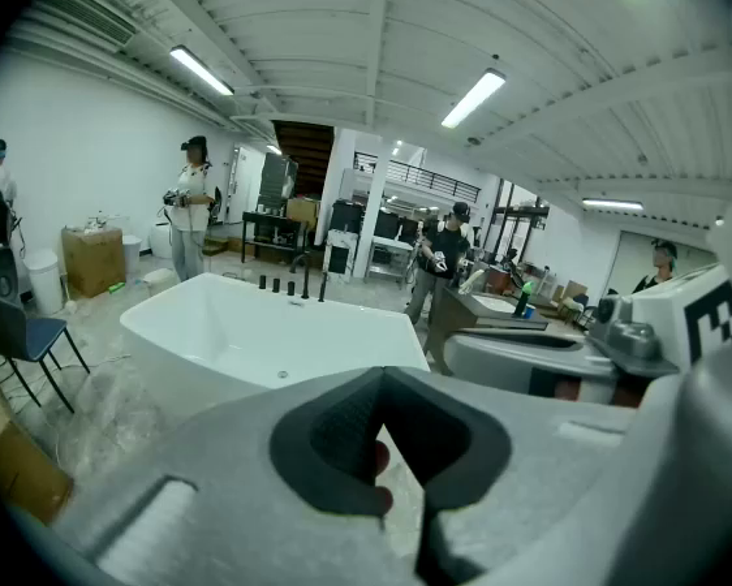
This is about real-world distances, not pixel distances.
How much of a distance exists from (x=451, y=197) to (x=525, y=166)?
595.4 cm

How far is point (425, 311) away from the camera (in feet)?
9.37

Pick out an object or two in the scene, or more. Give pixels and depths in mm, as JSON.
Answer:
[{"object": "tub", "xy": [231, 322], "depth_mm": 1239}]

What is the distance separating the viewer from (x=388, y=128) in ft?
8.77

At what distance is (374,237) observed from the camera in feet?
11.29

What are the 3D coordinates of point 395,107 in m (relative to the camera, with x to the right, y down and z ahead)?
(0.378, -2.728, 2.144)

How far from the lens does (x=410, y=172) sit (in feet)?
25.61

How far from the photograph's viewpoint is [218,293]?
1.20 m

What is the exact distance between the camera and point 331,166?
323.8cm

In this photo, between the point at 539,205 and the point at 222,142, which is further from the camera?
the point at 539,205

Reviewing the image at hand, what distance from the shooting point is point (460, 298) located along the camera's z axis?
1.29m

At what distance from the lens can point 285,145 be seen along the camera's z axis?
3460 millimetres

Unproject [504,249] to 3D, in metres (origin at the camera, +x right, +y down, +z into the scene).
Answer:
(5.700, -1.730, 6.799)

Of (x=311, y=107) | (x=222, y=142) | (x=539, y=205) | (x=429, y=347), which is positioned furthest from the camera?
(x=539, y=205)

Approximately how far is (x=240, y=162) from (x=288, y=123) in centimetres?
189.0

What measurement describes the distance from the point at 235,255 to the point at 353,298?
2.38 metres

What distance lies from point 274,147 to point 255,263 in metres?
3.47

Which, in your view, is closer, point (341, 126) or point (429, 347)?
point (429, 347)
